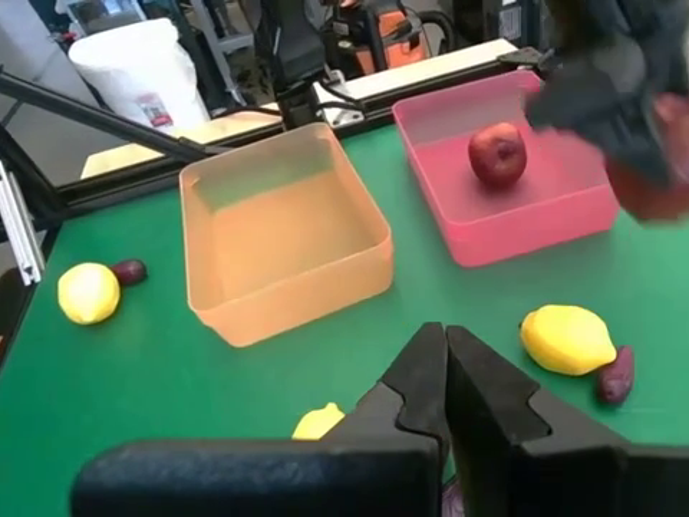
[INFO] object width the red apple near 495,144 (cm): 6
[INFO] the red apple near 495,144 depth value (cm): 51
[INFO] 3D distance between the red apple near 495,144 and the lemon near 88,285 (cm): 45
